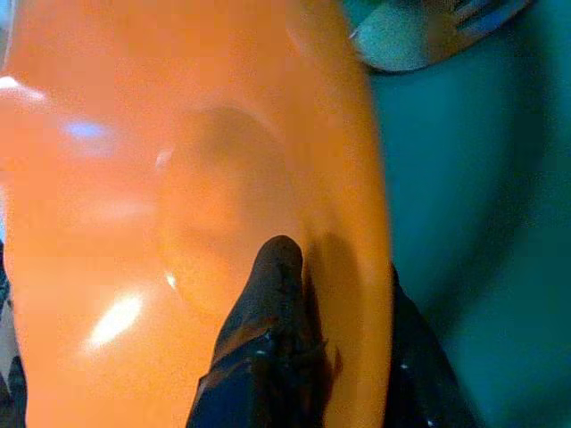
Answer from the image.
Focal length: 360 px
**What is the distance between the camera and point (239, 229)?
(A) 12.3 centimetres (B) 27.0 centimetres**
(A) 12.3 centimetres

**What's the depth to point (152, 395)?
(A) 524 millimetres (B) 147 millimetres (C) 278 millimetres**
(B) 147 millimetres

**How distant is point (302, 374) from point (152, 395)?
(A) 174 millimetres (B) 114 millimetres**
(B) 114 millimetres

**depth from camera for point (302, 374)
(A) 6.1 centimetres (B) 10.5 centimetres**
(A) 6.1 centimetres

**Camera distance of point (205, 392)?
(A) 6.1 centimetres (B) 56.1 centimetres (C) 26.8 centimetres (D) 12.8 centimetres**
(A) 6.1 centimetres

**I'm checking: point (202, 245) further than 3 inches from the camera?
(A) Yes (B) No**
(A) Yes

